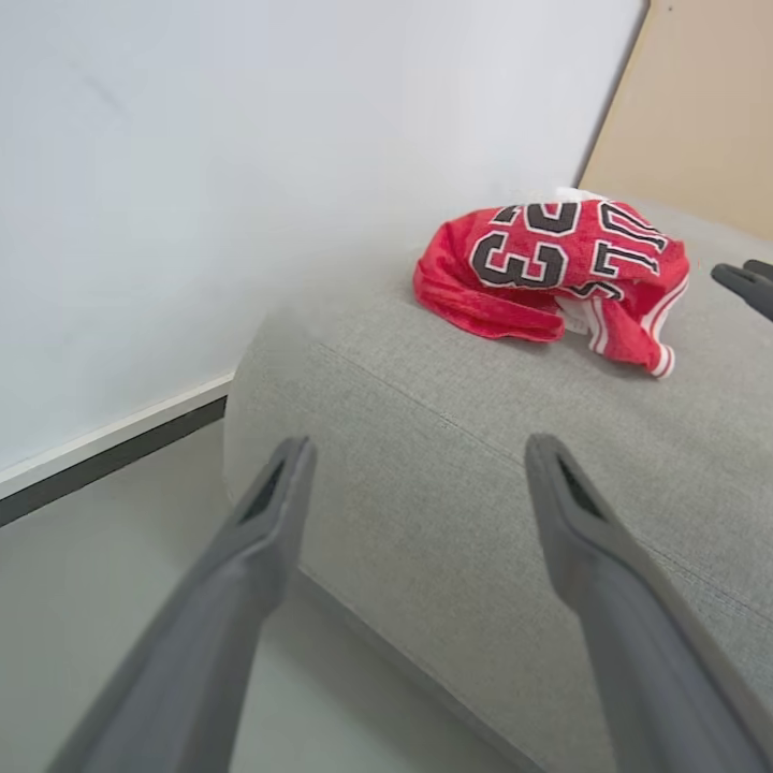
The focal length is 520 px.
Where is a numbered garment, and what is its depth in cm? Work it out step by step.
Location: (557, 267)
Edges: (430, 241), (677, 297)
Span in the image = √((677 - 430)² + (297 - 241)²) = 253 px
True span ≈ 21.2 cm
Depth = focal length · true span / span in the image = 520 · 21.2 / 253 = 43.6 cm
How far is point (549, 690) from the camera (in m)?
0.373
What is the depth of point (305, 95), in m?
0.631
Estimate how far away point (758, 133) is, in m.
1.196
